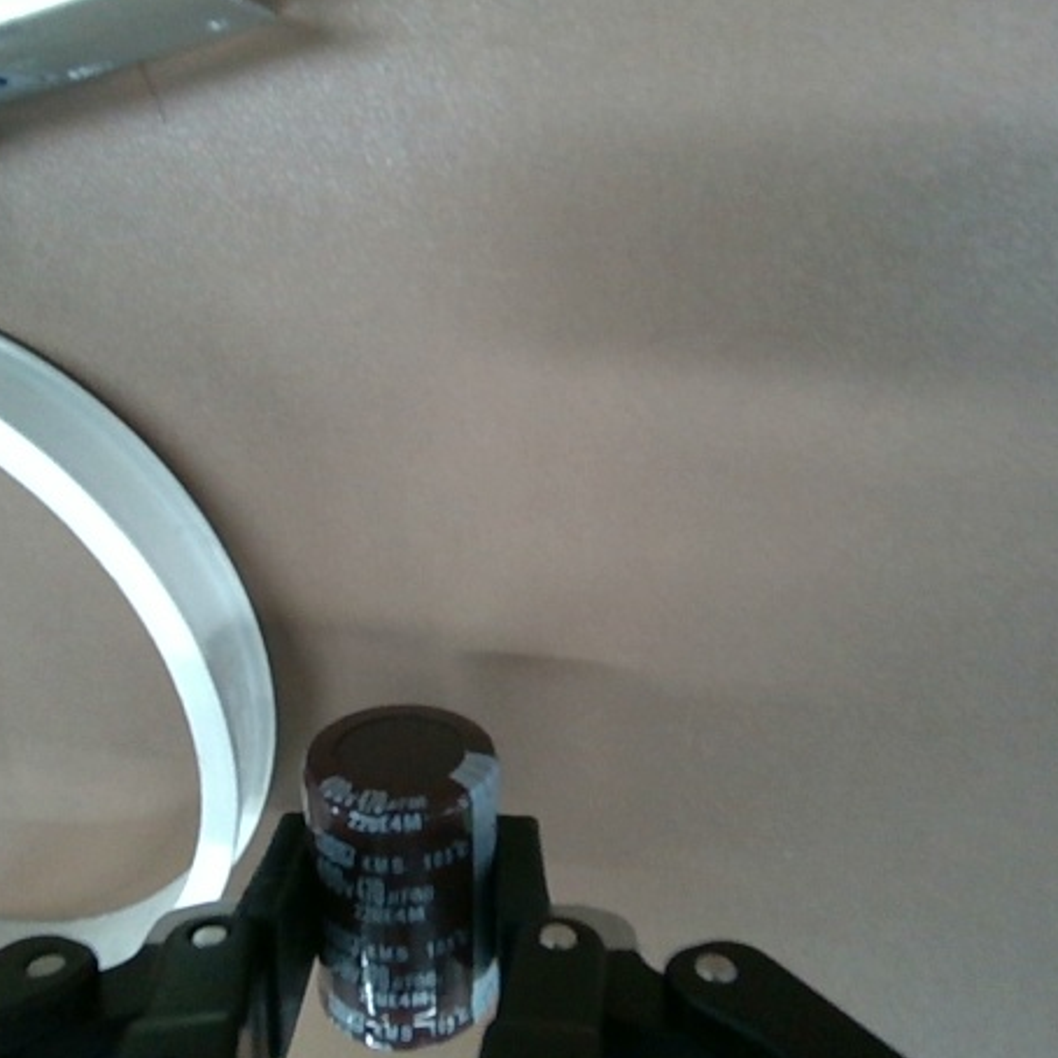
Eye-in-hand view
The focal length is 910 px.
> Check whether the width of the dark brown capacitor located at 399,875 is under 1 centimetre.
No.
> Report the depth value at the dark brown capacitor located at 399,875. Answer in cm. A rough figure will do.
13 centimetres.
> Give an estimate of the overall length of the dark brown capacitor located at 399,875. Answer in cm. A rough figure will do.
5 centimetres.
